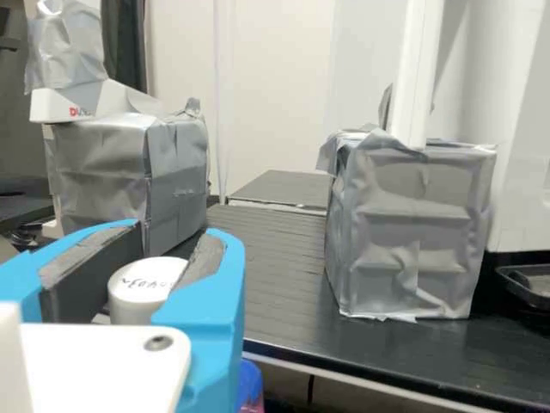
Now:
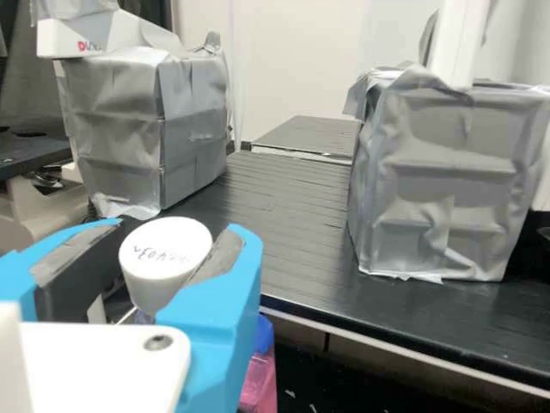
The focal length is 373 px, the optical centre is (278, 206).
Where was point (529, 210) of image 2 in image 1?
[485, 251]
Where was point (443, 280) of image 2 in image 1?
[416, 319]
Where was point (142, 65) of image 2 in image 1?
[132, 129]
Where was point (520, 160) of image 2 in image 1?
[472, 207]
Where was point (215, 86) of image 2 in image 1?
[197, 146]
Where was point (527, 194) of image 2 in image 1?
[481, 237]
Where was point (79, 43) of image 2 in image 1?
[71, 109]
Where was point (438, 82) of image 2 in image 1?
[397, 143]
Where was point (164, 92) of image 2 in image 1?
[152, 152]
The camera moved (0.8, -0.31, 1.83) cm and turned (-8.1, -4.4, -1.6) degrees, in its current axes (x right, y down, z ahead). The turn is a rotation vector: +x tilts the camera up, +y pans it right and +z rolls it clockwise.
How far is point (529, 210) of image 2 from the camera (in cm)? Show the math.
Same point in image 1: (485, 251)
Lens distortion: small
Without the rotation = (485, 251) rotated by (8.1, 4.4, 1.6) degrees = (522, 205)
Shift in x = 522 − 529 = -7 px, too small to triangulate
Depth ≈ 23.3 cm
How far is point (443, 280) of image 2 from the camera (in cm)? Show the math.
Same point in image 1: (416, 319)
Lens distortion: small
Without the rotation = (416, 319) rotated by (8.1, 4.4, 1.6) degrees = (442, 270)
Shift in y = 270 − 280 = -10 px
Pixels from centre = 270 − 206 = 64 px
Depth = (focal length × move down − pixels from centre × move ahead) / shift = (373 × (-0.31) − 64 × 1.83) / (-10) = (-115.63 − 117.12) / (-10) = -232.75 / (-10) = 23.3 cm
